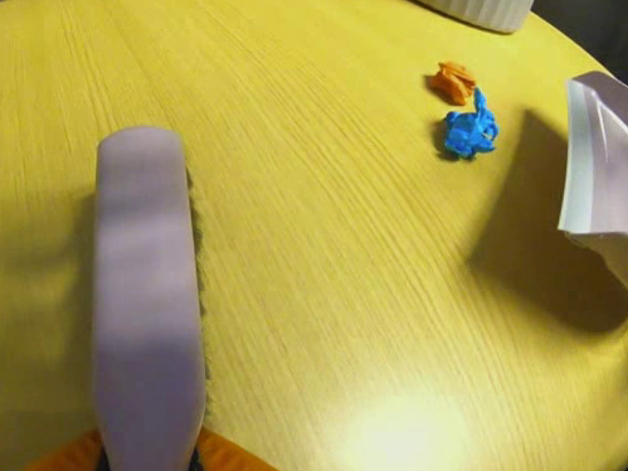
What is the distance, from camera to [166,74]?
0.759 feet

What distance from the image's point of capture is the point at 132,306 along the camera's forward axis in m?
0.107

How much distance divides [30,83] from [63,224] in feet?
0.467

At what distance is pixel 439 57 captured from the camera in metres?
0.307

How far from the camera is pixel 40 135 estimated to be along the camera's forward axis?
18.8cm

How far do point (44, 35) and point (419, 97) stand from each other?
0.974 ft

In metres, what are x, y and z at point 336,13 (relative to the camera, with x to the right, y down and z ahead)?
(0.042, -0.216, 0.310)

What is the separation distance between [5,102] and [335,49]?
24.1cm

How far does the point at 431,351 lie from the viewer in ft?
0.571

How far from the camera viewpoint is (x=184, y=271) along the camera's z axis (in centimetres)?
11.9

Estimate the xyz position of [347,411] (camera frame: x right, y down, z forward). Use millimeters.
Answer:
(20, 79, 153)

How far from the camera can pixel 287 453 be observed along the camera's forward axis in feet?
0.455

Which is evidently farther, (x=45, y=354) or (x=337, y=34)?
(x=337, y=34)

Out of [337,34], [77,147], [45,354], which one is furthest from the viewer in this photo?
[337,34]

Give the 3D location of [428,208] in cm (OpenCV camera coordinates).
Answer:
(6.4, -1.6, 21.4)

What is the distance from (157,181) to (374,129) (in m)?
0.151

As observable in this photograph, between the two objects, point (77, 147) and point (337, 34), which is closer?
point (77, 147)

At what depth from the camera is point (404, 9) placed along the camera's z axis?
0.346 m

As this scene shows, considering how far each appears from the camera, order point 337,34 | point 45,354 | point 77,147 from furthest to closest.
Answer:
point 337,34 > point 77,147 > point 45,354

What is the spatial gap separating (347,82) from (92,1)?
248mm

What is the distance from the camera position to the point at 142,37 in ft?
0.821

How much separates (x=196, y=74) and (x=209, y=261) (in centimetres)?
14.8
